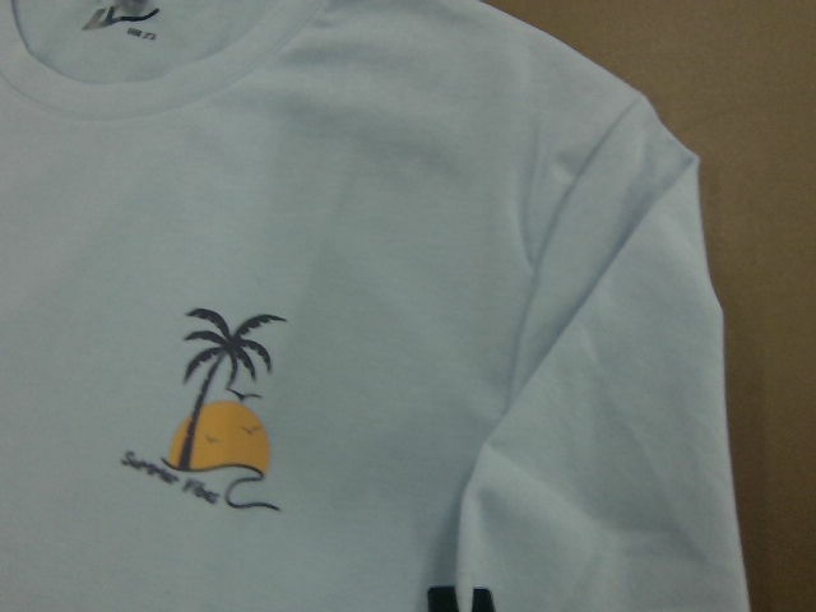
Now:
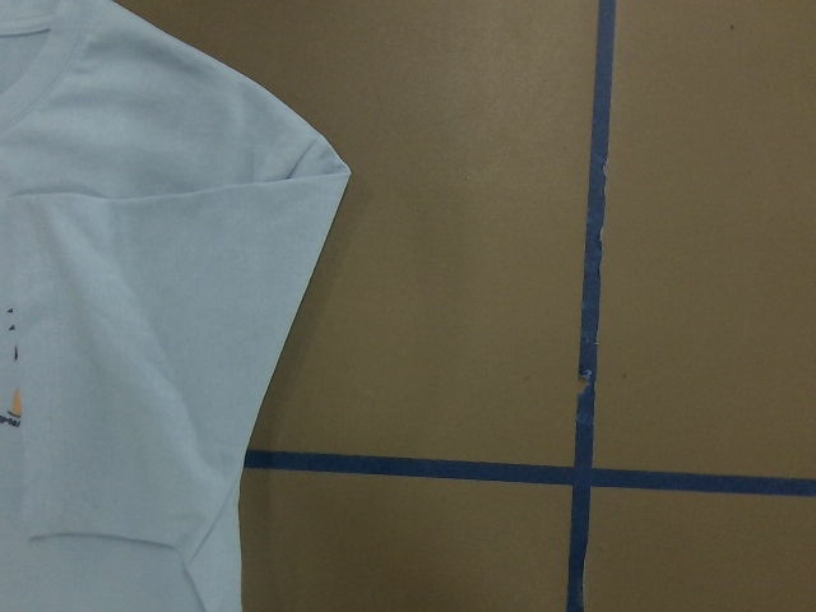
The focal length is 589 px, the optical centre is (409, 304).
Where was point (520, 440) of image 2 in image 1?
out of view
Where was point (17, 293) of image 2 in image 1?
[201, 288]
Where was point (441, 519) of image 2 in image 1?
out of view
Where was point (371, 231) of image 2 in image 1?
[718, 233]
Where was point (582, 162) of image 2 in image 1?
out of view
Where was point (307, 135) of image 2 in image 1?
[623, 97]
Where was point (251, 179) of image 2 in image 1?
[535, 153]
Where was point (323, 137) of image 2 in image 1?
[639, 102]
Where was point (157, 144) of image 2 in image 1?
[408, 108]
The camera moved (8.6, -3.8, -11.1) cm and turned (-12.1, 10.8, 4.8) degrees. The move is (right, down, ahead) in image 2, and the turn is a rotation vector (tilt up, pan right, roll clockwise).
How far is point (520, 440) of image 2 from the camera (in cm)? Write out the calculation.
Match in image 1: out of view, so can't triangulate
Depth ≈ 32.3 cm
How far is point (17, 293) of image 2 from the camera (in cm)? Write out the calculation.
Match in image 1: (201, 288)
Lens distortion: small
Without the rotation = (201, 288) rotated by (12.1, -10.8, -4.8) degrees = (51, 178)
Disparity in y = 178 - 293 = -115 px
Pixels from centre = 178 - 304 = -126 px
Depth = (focal length · move down - pixels from centre · move ahead) / disparity = (589 · (-3.8) - (-126) · (-11.1)) / (-115) = (-2238.2 - 1398.6) / (-115) = -3636.8 / (-115) = 31.6 cm
